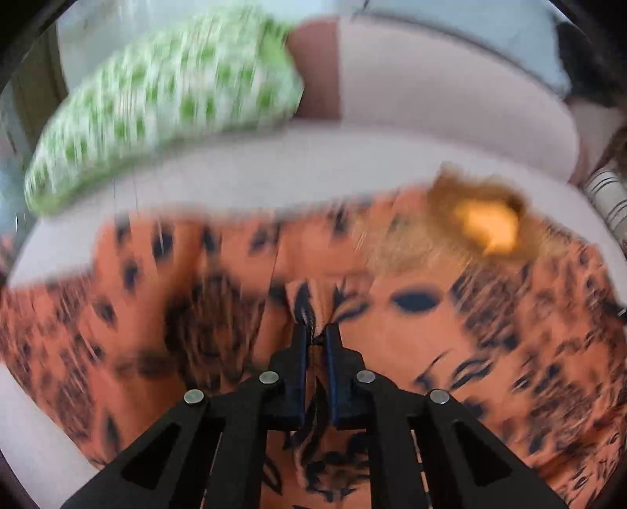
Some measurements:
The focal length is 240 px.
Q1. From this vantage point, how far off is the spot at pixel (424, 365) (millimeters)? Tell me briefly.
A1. It's 111 mm away.

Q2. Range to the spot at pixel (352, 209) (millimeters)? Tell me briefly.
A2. I'd estimate 172 mm.

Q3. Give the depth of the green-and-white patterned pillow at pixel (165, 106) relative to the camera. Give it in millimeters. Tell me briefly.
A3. Its depth is about 222 mm.

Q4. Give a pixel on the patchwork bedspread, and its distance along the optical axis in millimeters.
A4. There isn't a patchwork bedspread in this view.

